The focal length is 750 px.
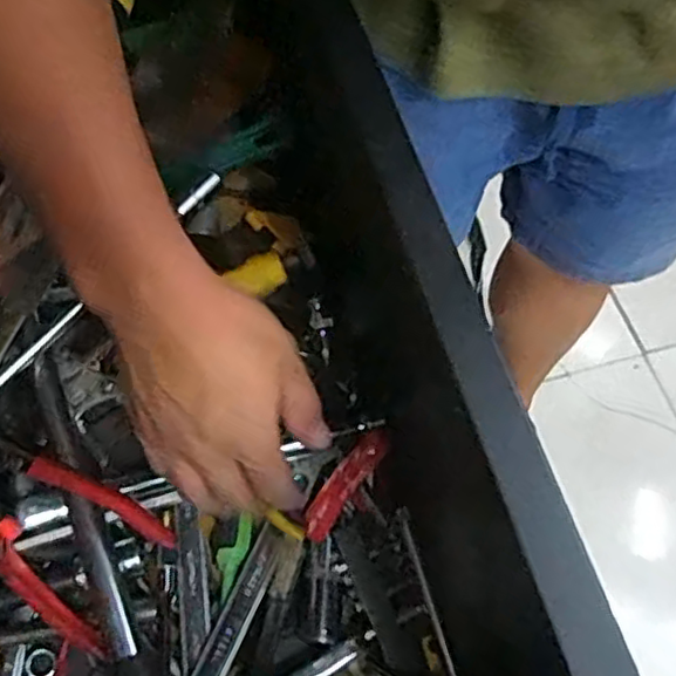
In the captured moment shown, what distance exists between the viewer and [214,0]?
50.1 centimetres

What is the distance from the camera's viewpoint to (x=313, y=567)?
0.463 metres

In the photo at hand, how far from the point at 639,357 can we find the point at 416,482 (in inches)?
33.78

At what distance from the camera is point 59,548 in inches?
17.30

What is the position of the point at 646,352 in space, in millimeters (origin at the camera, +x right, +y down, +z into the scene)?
(479, 23, 1241)

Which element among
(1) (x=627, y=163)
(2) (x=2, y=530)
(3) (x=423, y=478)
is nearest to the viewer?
(2) (x=2, y=530)

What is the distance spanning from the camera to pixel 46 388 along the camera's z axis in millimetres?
441

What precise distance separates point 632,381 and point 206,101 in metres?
0.933

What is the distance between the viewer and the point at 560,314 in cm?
86.3

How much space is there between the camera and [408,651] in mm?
457

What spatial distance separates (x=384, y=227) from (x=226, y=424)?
228mm

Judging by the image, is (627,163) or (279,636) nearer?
(279,636)

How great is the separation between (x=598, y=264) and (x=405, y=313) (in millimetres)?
252

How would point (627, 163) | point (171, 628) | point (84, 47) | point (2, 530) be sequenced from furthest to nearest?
point (627, 163), point (171, 628), point (2, 530), point (84, 47)

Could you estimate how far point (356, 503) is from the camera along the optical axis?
1.566 feet

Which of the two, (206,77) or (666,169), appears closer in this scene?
(206,77)

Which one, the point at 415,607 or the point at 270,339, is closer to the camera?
the point at 270,339

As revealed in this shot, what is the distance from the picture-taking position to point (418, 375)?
1.658 ft

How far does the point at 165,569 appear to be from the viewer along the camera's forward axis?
45.1 cm

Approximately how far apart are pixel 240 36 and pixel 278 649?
39.6 cm

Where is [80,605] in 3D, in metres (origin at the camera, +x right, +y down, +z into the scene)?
(-0.154, 0.160, 0.434)

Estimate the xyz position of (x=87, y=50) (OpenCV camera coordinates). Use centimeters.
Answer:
(-10.5, -12.0, 30.6)

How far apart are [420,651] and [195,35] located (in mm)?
423
